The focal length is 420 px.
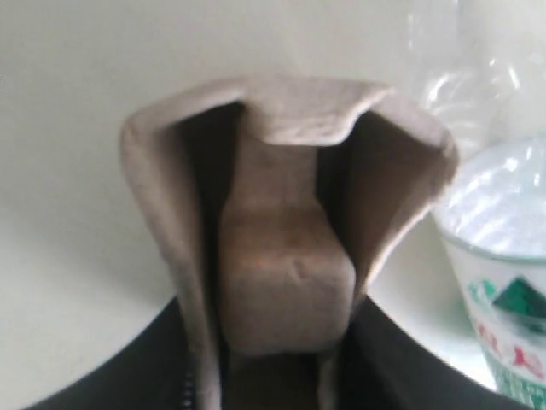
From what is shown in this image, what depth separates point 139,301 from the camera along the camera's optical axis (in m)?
0.125

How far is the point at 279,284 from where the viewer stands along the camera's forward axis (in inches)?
2.91

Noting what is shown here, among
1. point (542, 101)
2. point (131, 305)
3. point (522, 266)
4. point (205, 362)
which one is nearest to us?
point (205, 362)

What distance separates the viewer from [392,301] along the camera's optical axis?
0.518 ft

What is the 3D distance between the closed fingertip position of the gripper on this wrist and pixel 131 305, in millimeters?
41

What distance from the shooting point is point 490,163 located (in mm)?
153

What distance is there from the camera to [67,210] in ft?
0.364

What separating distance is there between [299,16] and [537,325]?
0.105 metres

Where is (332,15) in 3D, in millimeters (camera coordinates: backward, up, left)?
(-119, 48, -17)

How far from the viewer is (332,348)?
79 mm

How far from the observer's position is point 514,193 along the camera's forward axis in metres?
0.161

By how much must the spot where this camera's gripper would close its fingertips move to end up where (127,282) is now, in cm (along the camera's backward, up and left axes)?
(-0.2, 0.5, 4.1)

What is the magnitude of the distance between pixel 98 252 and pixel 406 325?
0.381 ft

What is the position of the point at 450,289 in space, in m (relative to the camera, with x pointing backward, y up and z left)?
(-0.166, -0.040, -0.070)

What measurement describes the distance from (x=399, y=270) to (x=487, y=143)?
55 millimetres

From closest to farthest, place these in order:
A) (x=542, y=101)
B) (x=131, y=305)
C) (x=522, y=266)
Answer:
1. (x=522, y=266)
2. (x=131, y=305)
3. (x=542, y=101)

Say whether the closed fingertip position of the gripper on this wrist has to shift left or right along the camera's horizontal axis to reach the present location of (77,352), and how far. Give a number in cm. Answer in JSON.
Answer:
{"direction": "left", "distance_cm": 5.6}

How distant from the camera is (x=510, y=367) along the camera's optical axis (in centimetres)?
13.4

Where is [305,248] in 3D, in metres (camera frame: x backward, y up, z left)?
(-0.076, -0.011, -0.006)

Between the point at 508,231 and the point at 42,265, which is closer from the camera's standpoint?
the point at 42,265

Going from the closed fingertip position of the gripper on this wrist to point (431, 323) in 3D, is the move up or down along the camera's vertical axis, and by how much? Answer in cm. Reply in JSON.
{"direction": "down", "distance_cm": 2.2}

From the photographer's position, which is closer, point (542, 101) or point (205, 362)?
point (205, 362)

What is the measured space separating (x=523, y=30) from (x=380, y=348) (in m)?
0.125

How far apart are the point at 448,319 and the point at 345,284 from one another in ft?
0.383

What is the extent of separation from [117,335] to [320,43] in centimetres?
10.4

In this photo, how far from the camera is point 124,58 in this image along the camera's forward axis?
10.5cm

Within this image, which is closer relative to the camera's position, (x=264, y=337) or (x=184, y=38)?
(x=264, y=337)
